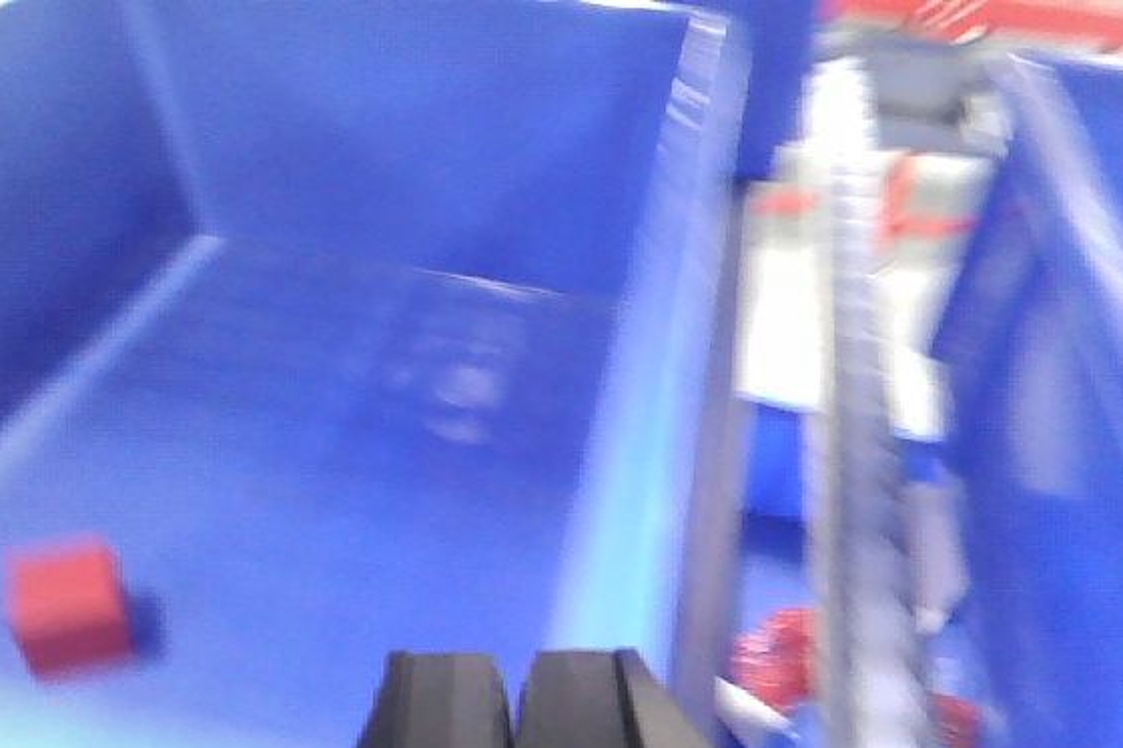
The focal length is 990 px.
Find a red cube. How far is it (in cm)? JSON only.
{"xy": [65, 600], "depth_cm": 36.4}
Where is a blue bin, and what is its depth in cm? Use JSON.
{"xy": [1041, 341], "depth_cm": 40.2}
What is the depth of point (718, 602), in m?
0.438
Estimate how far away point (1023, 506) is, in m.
0.402
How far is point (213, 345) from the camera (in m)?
0.553
